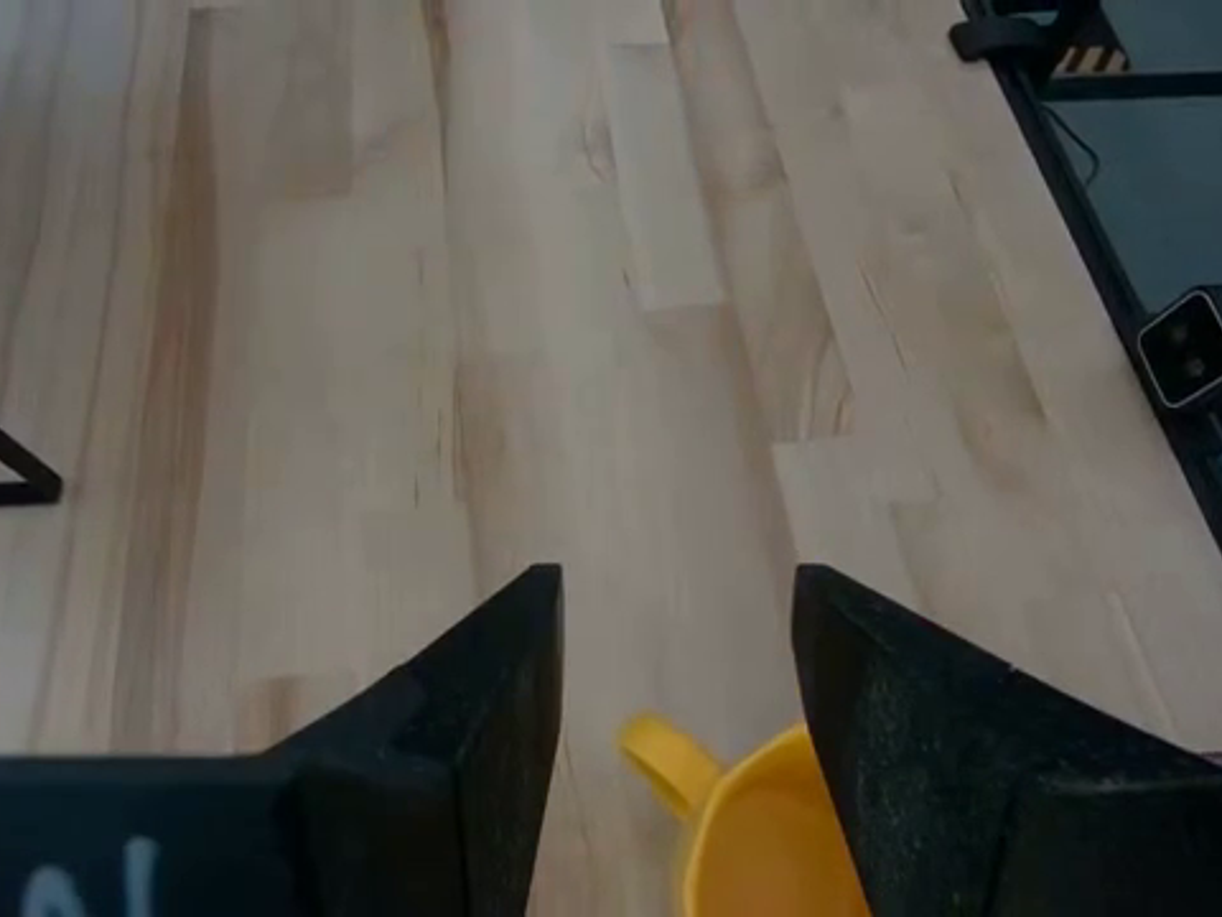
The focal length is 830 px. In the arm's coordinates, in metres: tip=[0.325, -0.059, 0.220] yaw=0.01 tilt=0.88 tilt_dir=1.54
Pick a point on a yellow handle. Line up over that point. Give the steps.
Yellow handle: at (681, 773)
Going straight down, the gripper lands at: (615, 824)
Offset right in the image ≈ 0.015 m
Offset up in the image ≈ 0.005 m
Image right, in the arm's axes = (cos(yaw), sin(yaw)) = (cos(0.01), sin(0.01)) = (1.000, 0.010)
Image up, in the arm's axes = (-sin(yaw), cos(yaw)) = (-0.010, 1.000)
Move = offset right · image right + offset up · image up = 0.015 · (1.000, 0.010) + 0.005 · (-0.010, 1.000) = (0.015, 0.005) m
Goal = tip + move = (0.325, -0.059) + (0.015, 0.005) = (0.340, -0.054) m
Distance to move = √(0.015² + 0.005²) = 0.016 m
Lined up already (within 0.02 m)? 0.016 < 0.02, so yes
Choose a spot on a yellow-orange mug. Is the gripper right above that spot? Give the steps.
Yellow-orange mug: at (767, 867)
Going straight down, the gripper lands at: (615, 824)
Offset right in the image ≈ 0.054 m
Offset up in the image ≈ -0.015 m
Image right, in the arm's axes = (cos(yaw), sin(yaw)) = (cos(0.01), sin(0.01)) = (1.000, 0.010)
Image up, in the arm's axes = (-sin(yaw), cos(yaw)) = (-0.010, 1.000)
Move = offset right · image right + offset up · image up = 0.054 · (1.000, 0.010) + (-0.015) · (-0.010, 1.000) = (0.054, -0.014) m
Goal = tip + move = (0.325, -0.059) + (0.054, -0.014) = (0.379, -0.073) m
Distance to move = √(0.054² + (-0.014)²) = 0.056 m
Lined up (within 0.02 m)? 0.056 ≥ 0.02, so no
